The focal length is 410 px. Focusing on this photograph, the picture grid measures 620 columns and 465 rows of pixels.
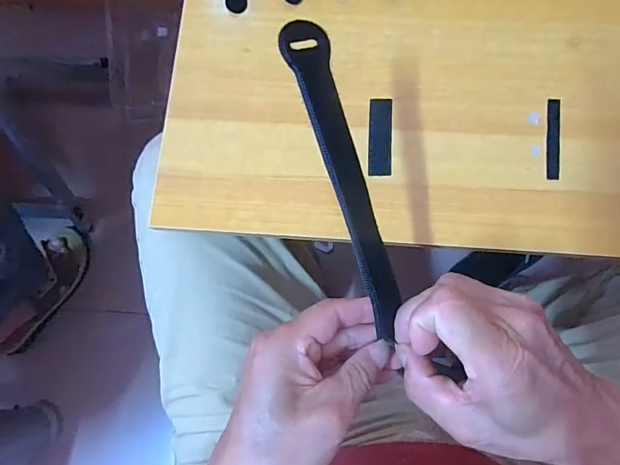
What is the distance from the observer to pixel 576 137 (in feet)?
1.06

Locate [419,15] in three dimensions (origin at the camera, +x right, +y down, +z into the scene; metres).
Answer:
(0.098, -0.191, 0.361)

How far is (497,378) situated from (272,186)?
234 millimetres

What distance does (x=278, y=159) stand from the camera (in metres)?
0.36

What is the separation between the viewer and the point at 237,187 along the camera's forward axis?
1.168 feet

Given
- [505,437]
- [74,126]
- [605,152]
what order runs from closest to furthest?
[505,437], [605,152], [74,126]

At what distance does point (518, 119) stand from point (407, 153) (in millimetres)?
98

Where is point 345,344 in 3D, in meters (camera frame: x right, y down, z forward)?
(0.023, 0.071, 0.259)

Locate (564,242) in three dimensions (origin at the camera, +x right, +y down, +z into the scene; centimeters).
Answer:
(20.0, 0.8, 30.7)

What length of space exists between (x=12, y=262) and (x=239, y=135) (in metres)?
0.64

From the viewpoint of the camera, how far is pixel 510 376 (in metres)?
0.18

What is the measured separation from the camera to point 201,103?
37.6cm

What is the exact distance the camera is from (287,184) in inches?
14.01

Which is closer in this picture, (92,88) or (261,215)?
(261,215)

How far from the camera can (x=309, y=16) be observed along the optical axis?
1.249 ft

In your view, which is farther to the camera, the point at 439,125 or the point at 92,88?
the point at 92,88

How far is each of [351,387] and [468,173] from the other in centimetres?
19.8

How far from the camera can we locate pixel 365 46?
365mm

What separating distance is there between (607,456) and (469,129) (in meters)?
0.25

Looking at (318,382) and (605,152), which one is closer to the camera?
(318,382)

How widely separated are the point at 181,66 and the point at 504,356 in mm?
353

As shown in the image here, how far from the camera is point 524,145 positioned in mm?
330

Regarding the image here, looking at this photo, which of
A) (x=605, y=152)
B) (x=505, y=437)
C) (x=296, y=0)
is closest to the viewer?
(x=505, y=437)
